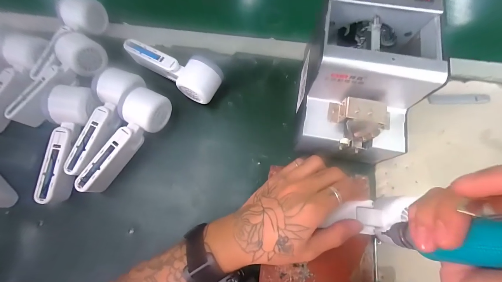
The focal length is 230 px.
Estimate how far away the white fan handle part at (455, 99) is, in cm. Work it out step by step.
Edge pixels: (427, 99), (489, 99)
Real size ~ 10.1 cm
Apparent size = 489 - 427 = 62 px
Distance = focal length * real size / apparent size = 230 * 10.1 / 62 = 37.5 cm
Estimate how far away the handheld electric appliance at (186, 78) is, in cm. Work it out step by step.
Edge pixels: (125, 40), (212, 98)
Real size ~ 16.8 cm
Apparent size = sqrt((212 - 125)**2 + (98 - 40)**2) = 105 px
Distance = focal length * real size / apparent size = 230 * 16.8 / 105 = 36.8 cm
